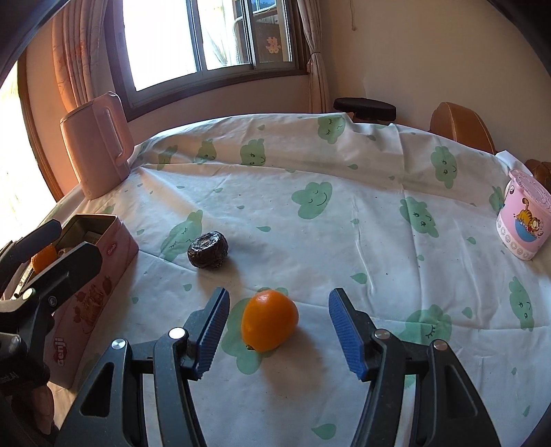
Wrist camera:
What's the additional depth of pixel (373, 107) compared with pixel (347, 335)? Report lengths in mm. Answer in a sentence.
The gap is 1356 millimetres.

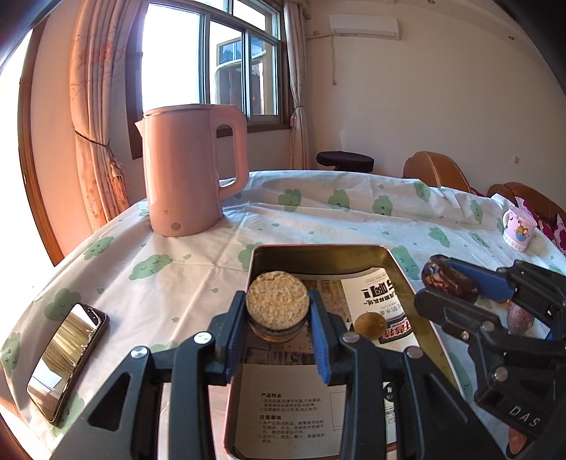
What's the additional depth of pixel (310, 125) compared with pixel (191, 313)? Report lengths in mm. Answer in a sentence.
The gap is 2069 millimetres.

